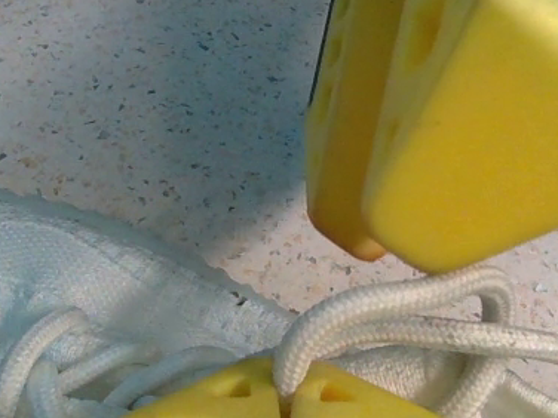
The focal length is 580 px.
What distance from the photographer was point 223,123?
0.211 m

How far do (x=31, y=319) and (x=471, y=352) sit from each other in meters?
0.090

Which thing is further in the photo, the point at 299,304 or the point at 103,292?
the point at 299,304

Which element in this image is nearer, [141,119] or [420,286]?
[420,286]

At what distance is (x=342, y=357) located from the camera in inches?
3.60

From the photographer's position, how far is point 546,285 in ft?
0.657

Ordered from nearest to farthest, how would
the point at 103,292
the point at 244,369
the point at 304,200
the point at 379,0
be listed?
the point at 244,369 < the point at 379,0 < the point at 103,292 < the point at 304,200

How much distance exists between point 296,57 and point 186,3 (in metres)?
0.054

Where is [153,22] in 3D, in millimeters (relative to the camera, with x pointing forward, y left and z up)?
(235, 52, 77)

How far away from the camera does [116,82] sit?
8.31 inches

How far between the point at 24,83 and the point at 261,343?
13.2 centimetres

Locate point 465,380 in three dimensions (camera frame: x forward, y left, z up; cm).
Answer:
(9.0, -2.9, -2.6)

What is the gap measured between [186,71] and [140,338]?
12.6 cm

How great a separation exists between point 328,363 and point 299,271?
9.2 centimetres

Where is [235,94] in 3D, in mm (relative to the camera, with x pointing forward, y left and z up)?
(221, 17, 44)

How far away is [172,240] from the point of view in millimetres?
178

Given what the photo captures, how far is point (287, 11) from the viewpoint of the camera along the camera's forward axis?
0.260m

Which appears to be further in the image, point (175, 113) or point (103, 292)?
point (175, 113)

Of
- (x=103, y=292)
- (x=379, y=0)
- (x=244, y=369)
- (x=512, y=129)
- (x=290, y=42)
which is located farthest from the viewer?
(x=290, y=42)

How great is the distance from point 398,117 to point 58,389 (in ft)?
0.254

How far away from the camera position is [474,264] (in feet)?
0.262

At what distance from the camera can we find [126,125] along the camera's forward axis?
0.658 feet

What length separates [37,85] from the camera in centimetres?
20.2
